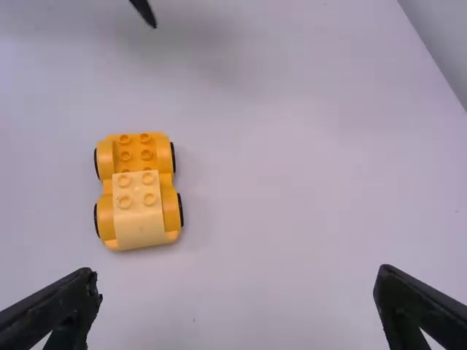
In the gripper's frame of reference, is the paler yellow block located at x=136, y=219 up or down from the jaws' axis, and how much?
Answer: 1.4 in down
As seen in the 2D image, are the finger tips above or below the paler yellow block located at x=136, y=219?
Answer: below
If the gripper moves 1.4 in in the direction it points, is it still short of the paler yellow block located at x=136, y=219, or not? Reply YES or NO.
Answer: YES
